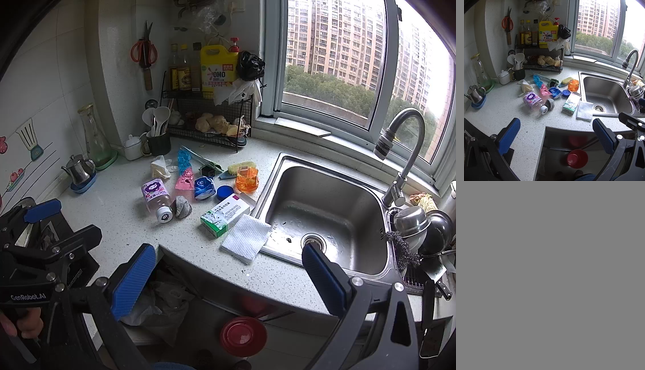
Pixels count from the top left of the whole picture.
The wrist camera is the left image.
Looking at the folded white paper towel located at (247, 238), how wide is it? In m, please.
Around 0.079 metres
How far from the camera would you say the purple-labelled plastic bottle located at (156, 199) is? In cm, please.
Around 39.5 centimetres
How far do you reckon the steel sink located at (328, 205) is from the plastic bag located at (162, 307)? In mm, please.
Around 923 millimetres
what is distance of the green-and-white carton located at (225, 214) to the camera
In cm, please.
Around 39.5 centimetres
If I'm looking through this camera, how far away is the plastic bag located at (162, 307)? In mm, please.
Around 705 millimetres
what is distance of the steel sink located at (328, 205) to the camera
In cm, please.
Around 62.3 centimetres
